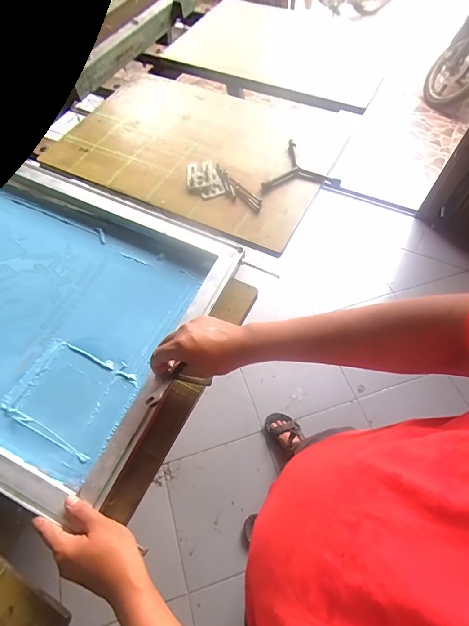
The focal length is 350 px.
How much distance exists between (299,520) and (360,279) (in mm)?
1660

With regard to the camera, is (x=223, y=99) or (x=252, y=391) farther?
(x=252, y=391)

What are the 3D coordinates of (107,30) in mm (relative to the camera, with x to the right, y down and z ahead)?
(-368, -815, 1012)

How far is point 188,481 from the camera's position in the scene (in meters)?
1.295

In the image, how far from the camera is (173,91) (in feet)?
2.894

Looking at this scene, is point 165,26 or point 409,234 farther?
point 409,234

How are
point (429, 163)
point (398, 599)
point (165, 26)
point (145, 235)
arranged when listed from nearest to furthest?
point (398, 599) → point (145, 235) → point (165, 26) → point (429, 163)

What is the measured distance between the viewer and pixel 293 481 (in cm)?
33.9

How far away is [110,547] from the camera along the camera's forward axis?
38.2cm

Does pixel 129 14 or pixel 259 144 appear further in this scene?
pixel 129 14

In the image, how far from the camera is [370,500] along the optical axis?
0.253 metres

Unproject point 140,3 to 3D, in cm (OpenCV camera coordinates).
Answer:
(-29.9, -98.7, 111.8)

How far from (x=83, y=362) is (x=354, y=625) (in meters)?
0.451

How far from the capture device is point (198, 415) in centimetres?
136.3

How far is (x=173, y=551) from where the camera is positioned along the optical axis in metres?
1.189

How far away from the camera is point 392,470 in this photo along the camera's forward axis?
26.3 cm

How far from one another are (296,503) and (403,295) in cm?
163.8

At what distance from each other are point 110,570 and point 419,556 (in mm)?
321

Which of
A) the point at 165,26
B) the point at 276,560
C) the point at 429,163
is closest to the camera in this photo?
the point at 276,560

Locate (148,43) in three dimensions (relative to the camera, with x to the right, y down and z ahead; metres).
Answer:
(-0.252, -0.784, 1.021)

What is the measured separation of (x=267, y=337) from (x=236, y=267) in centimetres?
20.9

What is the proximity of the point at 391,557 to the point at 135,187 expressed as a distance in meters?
0.718

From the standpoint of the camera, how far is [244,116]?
816mm
